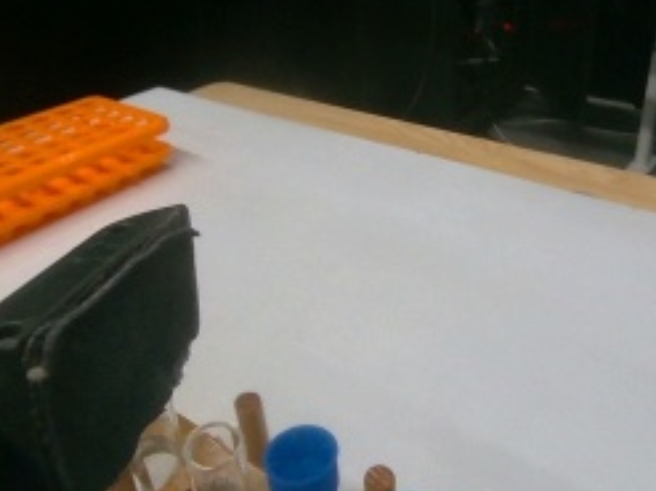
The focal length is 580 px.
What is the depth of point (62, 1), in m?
1.156
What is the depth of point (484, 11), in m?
2.087
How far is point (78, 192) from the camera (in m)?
0.464
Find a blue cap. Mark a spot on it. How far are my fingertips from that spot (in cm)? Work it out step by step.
Where the fingertips would meet: at (453, 232), depth ≈ 11.2 cm
Blue cap: at (301, 465), depth ≈ 12.5 cm
Forward = object depth − fingertip depth = 12.5 − 11.2 = 1.3 cm
Right of the fingertips ≈ -3.2 cm
Down from the fingertips ≈ 5.2 cm
Straight-line distance = √(forward² + right² + down²) = √(1.3² + (-3.2)² + 5.2²) = 6.2 cm
